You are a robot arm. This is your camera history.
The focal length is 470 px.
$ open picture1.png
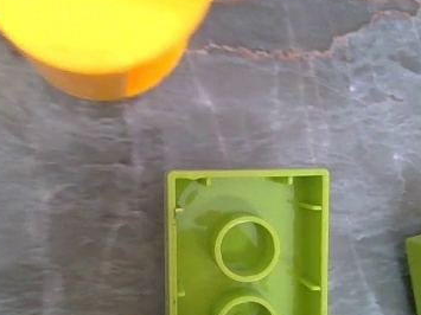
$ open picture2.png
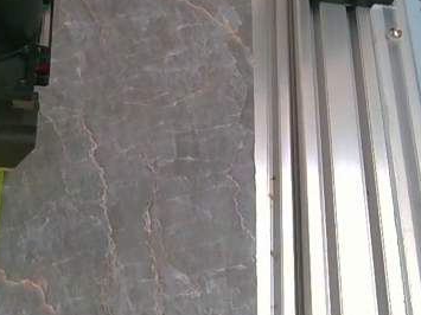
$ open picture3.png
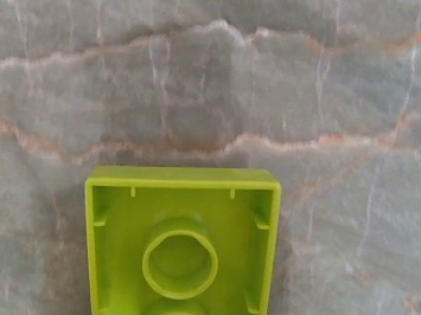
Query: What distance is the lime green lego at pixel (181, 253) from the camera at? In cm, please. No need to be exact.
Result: 8 centimeters
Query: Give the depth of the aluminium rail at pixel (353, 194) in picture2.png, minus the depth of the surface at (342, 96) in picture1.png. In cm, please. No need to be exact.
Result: 20 centimeters
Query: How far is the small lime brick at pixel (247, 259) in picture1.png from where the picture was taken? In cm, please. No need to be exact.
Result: 10 centimeters
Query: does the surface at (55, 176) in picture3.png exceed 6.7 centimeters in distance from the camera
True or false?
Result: True
